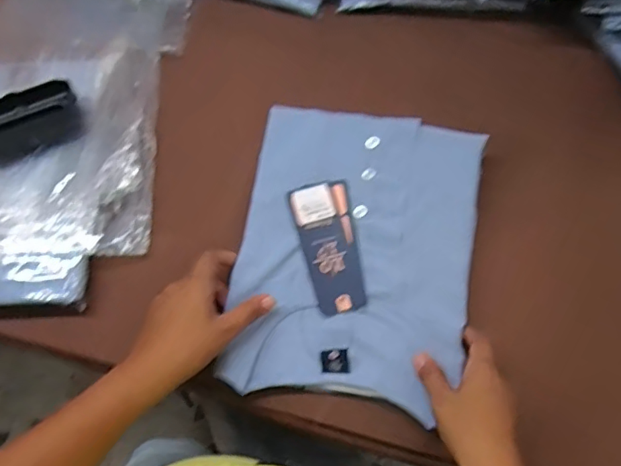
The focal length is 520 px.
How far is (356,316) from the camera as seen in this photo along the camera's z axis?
0.470 m

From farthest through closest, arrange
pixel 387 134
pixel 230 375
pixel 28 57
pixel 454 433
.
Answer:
pixel 28 57, pixel 387 134, pixel 230 375, pixel 454 433

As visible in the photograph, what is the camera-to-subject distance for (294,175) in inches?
19.78

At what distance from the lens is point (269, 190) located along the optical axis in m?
0.500

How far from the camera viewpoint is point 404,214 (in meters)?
0.492

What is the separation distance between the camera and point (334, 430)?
0.482 m

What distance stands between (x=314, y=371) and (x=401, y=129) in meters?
0.244

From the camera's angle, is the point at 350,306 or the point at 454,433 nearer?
the point at 454,433

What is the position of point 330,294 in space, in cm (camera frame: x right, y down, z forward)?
(1.8, 5.6, 47.9)

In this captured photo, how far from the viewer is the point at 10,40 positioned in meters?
0.576

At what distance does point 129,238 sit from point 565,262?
1.454ft

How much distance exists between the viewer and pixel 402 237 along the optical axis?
1.604ft

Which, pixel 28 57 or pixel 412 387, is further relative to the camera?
pixel 28 57

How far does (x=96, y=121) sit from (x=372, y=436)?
0.402m

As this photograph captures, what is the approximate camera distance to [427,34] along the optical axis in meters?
0.615

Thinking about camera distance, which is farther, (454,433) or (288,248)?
(288,248)

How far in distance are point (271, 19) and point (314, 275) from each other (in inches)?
12.27

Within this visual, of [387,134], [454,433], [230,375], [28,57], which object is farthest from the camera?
[28,57]

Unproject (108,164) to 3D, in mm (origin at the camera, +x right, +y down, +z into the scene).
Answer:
(-190, -64, 492)

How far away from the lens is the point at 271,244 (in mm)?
488

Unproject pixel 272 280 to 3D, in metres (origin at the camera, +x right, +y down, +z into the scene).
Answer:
(-0.035, 0.044, 0.482)

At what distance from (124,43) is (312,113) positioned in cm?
23.8

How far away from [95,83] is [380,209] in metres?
0.330
